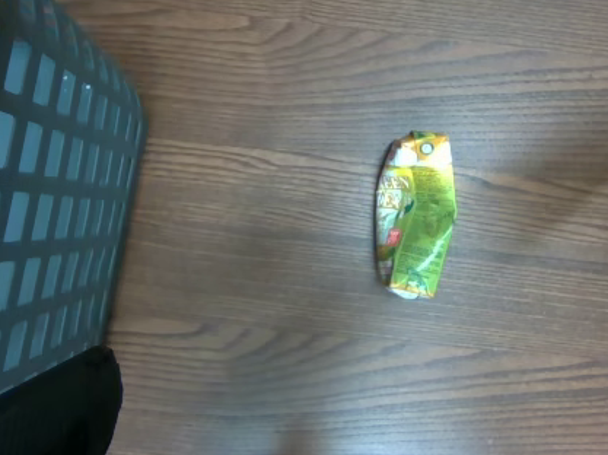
**Question:** What's the forward offset of the grey plastic lattice basket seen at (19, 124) from the fingertips along the tool axis?
**Answer:** About 153 mm along the axis.

**Question:** In the gripper frame, how far must I translate up or down so I'm aligned with the grey plastic lattice basket?
**Answer:** That's 7 mm up, gripper frame.

**Question:** Lateral offset, tool tip to the grey plastic lattice basket?
**Answer:** Best guess: 167 mm left.

